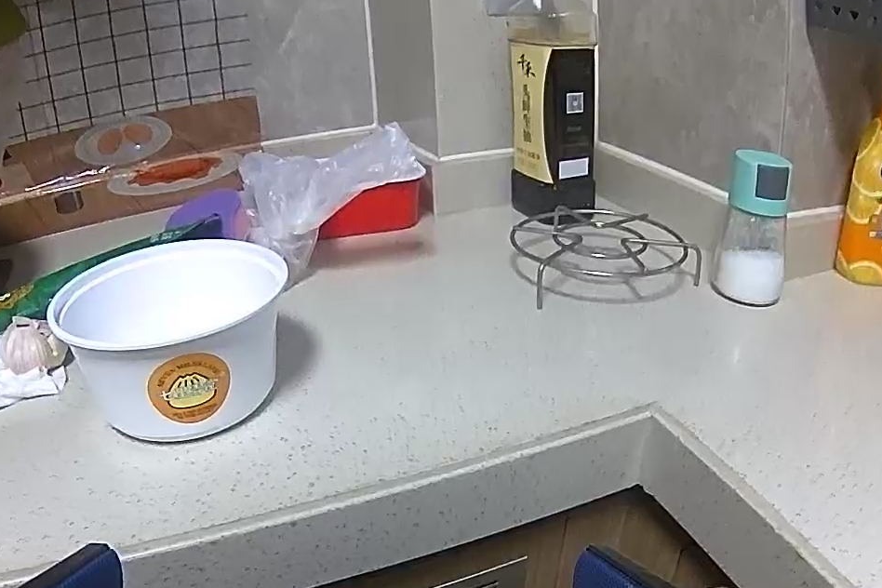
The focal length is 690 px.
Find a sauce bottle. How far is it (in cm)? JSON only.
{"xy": [552, 29], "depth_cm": 57.7}
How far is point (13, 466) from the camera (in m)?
0.39
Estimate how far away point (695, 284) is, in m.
0.53
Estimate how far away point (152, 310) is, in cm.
45.5
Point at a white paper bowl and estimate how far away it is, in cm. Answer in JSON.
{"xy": [180, 302], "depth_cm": 45.9}
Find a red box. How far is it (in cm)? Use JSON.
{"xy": [381, 209], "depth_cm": 65.5}
